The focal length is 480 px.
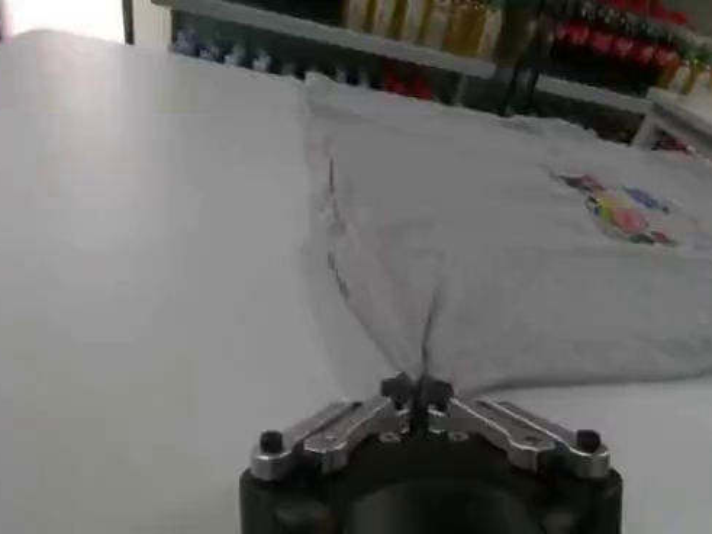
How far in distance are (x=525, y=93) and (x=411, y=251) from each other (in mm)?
1115

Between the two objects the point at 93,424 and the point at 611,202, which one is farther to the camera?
the point at 611,202

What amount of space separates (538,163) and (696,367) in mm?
295

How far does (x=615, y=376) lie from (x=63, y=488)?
26.9 centimetres

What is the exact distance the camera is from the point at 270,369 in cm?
22.5

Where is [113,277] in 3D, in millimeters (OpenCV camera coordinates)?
(-124, 6, 253)

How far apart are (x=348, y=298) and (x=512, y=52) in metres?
1.206

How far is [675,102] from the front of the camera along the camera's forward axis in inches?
44.97

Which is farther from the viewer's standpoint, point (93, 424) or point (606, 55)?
point (606, 55)

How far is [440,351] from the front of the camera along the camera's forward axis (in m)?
0.253

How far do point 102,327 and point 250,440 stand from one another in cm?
9.0

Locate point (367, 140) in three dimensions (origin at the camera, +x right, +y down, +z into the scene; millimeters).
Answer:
(12, -124, 471)

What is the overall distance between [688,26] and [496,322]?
5.031 ft

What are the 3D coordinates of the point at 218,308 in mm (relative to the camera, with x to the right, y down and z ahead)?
(-70, 21, 249)

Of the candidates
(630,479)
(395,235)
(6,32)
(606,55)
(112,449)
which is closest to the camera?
(112,449)

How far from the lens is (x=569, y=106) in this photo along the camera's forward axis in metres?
1.562

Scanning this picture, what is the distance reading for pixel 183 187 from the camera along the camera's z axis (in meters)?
0.337

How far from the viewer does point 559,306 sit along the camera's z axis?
30.9 cm

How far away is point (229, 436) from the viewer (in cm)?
19.4

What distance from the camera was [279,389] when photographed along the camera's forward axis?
21.7 cm

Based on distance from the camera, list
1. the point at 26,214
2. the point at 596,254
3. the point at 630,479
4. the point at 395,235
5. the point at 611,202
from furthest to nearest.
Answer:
1. the point at 611,202
2. the point at 596,254
3. the point at 395,235
4. the point at 26,214
5. the point at 630,479

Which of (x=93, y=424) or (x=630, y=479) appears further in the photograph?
(x=630, y=479)

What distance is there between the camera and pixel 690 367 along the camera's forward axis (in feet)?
0.940
